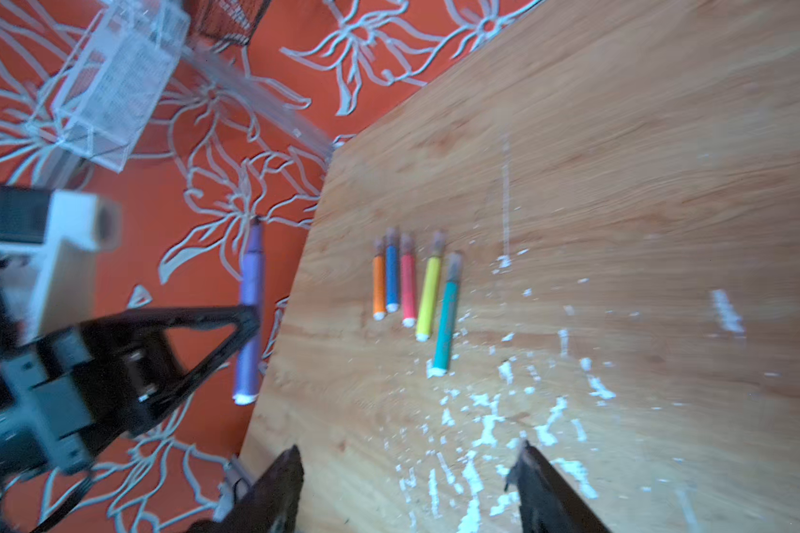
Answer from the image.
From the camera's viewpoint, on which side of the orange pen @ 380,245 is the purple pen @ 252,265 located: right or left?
left

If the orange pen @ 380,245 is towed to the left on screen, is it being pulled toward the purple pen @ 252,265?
yes

